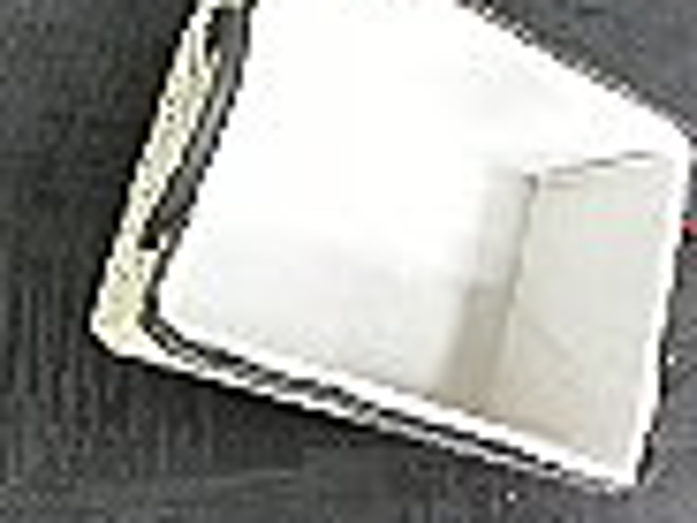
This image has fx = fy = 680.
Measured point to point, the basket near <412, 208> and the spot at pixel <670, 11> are 442 millimeters apart.
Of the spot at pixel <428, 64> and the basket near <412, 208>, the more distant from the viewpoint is the basket near <412, 208>.
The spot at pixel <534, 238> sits 675 millimeters from the camera.
